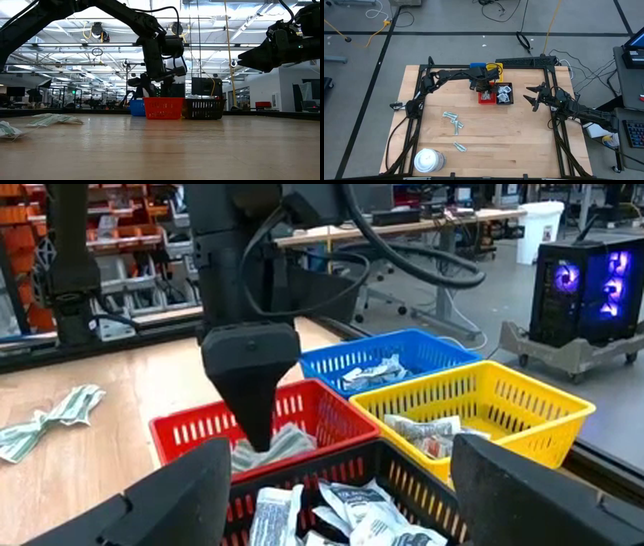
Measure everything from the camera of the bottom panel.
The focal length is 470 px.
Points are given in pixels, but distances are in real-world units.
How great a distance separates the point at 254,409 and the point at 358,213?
146 millimetres

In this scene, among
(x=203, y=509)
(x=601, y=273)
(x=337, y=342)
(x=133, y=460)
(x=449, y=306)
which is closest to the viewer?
(x=203, y=509)

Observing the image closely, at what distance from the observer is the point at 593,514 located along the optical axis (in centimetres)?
6.8

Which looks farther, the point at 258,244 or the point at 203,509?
the point at 258,244

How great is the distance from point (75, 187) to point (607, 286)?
8.079ft

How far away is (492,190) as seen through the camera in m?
4.51

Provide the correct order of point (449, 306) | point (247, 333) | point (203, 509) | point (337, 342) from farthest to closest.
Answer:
point (449, 306), point (337, 342), point (247, 333), point (203, 509)

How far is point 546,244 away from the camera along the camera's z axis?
2328 millimetres

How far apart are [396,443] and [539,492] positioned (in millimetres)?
250

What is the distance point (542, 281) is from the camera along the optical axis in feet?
7.81

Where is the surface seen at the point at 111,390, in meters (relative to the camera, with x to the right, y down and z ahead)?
(-0.263, 0.032, 0.564)

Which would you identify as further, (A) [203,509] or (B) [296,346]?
(B) [296,346]

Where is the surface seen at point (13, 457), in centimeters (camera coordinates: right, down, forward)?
(-29.1, 8.8, 41.8)

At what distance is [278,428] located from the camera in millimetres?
418

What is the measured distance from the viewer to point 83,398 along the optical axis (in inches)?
20.62

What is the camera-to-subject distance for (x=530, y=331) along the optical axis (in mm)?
2495

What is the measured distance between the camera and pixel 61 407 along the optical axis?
0.50m

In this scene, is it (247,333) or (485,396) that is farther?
(485,396)

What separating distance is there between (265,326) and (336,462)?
113 millimetres

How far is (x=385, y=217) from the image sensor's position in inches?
102.42

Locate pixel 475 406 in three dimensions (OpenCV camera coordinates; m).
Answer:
(0.142, 0.039, 0.443)

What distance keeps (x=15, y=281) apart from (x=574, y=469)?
9.105 ft
